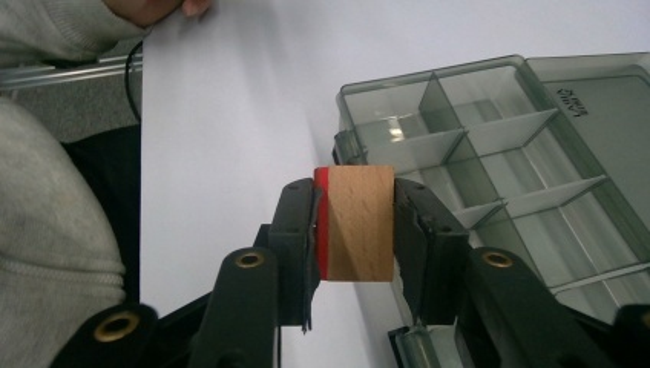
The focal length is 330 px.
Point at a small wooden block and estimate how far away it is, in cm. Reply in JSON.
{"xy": [354, 218], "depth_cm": 8.8}
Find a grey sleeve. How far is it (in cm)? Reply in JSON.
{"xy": [66, 29], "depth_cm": 26.5}
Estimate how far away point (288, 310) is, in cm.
7.3
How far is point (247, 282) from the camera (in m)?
0.061
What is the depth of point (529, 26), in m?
0.300
